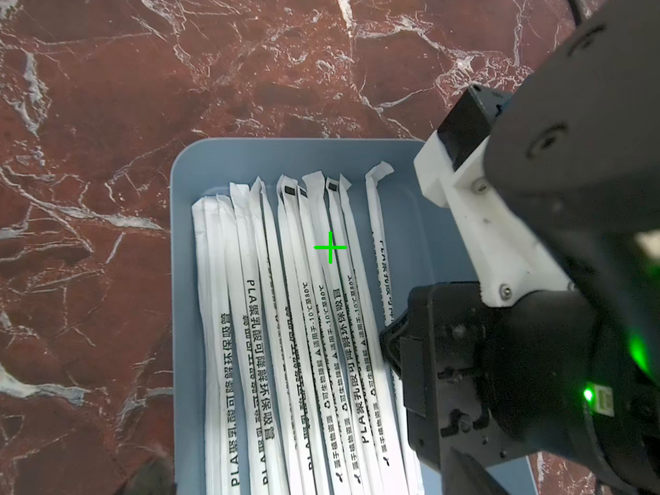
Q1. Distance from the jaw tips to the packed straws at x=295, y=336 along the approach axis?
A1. 12.0 cm.

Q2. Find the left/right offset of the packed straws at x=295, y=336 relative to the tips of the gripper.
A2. 0.8 cm to the left.

